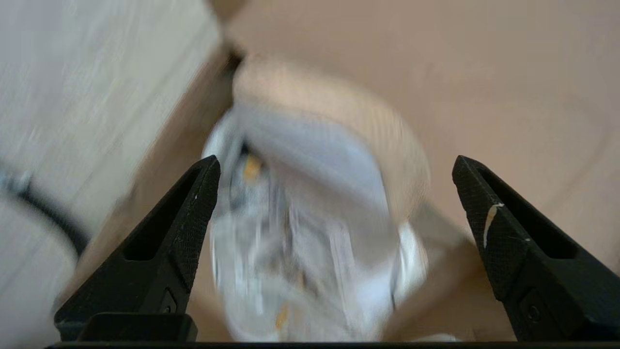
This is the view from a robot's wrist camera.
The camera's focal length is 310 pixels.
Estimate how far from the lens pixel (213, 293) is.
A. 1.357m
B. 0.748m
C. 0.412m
C

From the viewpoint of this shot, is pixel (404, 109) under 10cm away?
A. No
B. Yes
A

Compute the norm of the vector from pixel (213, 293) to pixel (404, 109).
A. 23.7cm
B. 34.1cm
B

